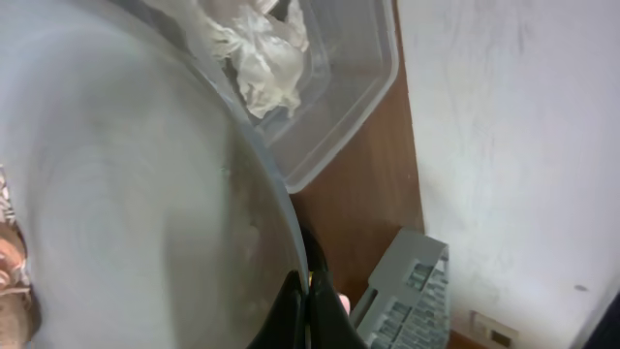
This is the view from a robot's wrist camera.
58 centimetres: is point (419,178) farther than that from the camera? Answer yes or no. Yes
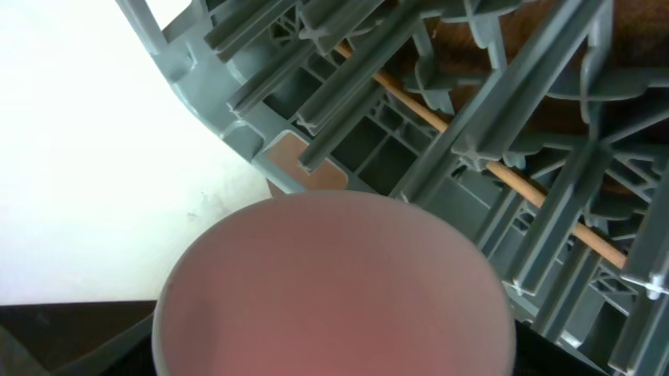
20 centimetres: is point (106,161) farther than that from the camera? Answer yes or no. Yes
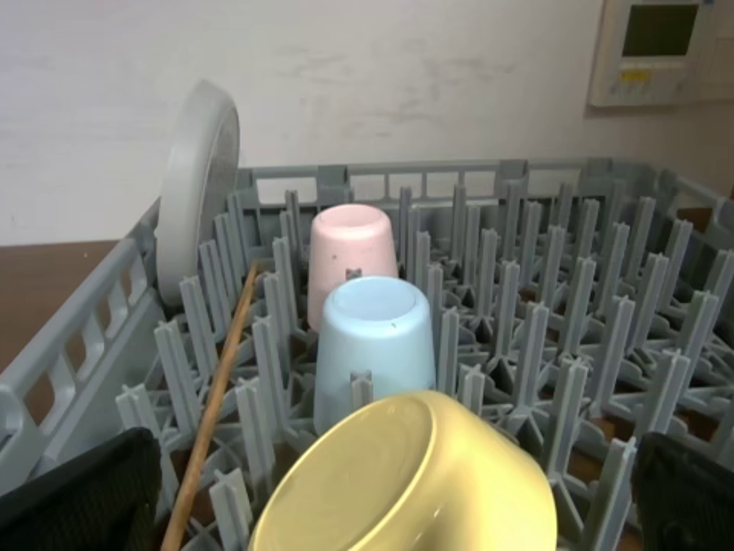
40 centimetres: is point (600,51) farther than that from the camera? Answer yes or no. Yes
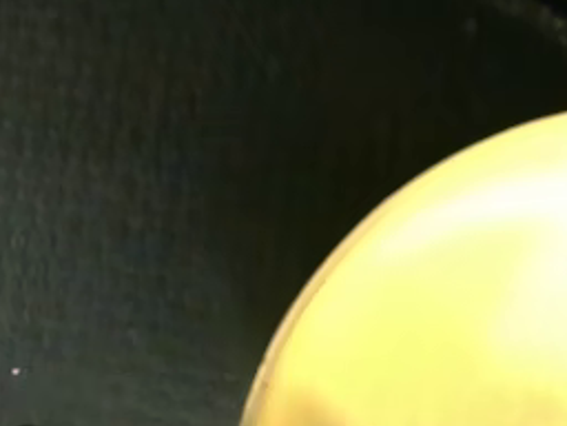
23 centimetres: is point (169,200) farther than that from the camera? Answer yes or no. No
